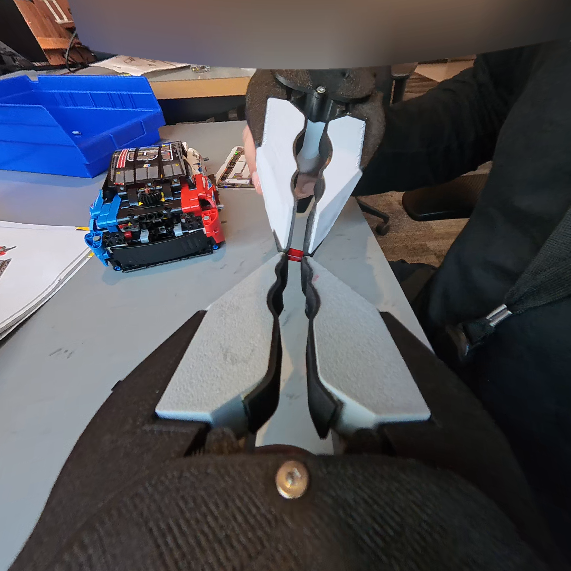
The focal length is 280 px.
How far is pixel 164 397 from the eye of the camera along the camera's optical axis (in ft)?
0.227

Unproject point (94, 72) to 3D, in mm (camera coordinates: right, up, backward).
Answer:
(-461, 521, -693)

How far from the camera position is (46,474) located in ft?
0.532

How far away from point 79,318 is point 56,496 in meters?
0.231

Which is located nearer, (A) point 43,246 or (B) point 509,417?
(B) point 509,417

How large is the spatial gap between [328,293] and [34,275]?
1.050 ft

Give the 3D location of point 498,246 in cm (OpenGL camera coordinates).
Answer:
(15.4, 2.8, -19.3)

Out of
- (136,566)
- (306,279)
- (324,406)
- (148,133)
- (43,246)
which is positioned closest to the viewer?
(136,566)

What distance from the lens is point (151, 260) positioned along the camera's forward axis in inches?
10.95

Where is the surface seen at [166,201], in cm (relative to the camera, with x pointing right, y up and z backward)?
(-11.6, 8.4, -28.0)

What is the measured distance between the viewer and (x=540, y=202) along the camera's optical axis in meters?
0.166

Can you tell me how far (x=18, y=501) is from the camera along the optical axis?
154 millimetres

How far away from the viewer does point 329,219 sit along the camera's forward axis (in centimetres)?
15.7

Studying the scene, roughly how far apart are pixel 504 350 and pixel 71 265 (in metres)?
0.378

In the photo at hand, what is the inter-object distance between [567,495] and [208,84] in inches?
29.81

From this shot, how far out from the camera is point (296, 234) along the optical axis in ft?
1.028

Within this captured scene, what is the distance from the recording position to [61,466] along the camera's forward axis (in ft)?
0.538

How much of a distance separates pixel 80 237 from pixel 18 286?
0.081m

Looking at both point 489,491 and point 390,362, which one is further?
point 390,362

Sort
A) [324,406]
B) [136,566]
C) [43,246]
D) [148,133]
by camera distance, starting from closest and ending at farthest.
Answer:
[136,566] → [324,406] → [43,246] → [148,133]

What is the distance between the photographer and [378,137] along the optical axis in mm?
177

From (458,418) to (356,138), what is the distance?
167 mm

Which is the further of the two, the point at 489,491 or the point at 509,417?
the point at 509,417
